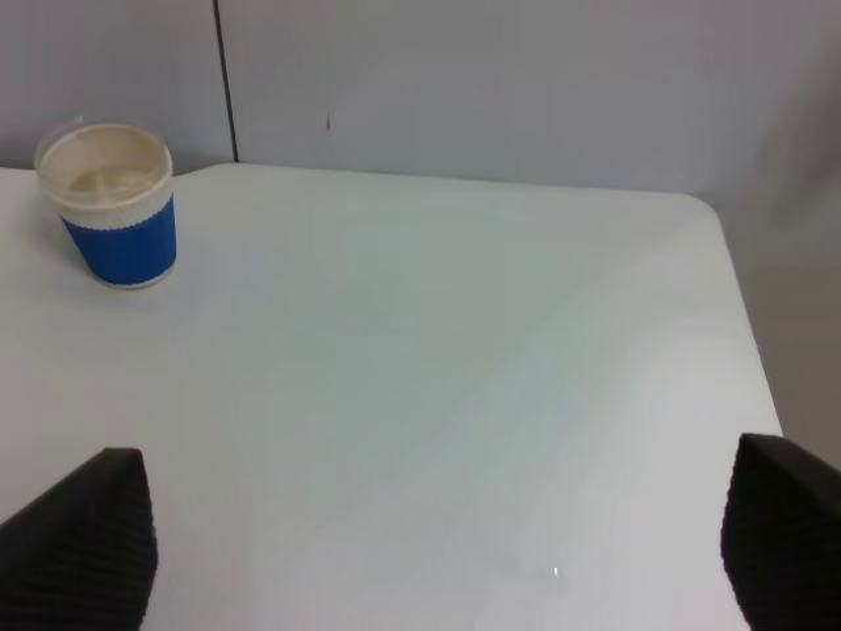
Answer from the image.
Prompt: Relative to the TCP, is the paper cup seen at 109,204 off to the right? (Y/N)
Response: N

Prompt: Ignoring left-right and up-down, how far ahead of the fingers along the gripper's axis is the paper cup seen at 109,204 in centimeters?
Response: roughly 35.9 centimetres

